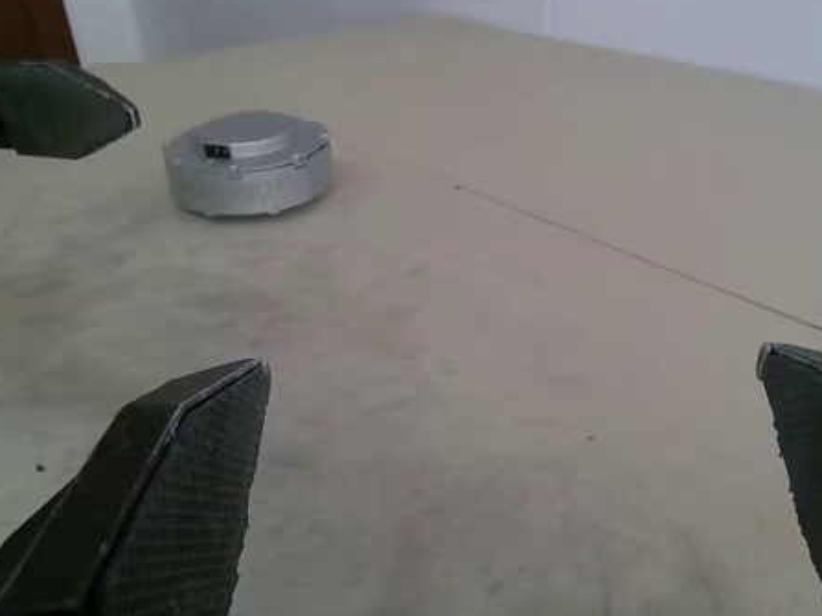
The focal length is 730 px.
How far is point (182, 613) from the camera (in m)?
0.07
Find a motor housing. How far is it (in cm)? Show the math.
Location: (249, 166)
Endpoints: (168, 172), (331, 155)
Apparent span = √((331 - 168)² + (172 - 155)²) = 164 px
Physical span ≈ 8.9 cm
Distance from the camera = focal length · physical span / apparent span = 730 · 8.9 / 164 = 39.6 cm
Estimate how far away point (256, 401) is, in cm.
9.9
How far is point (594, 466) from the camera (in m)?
0.24
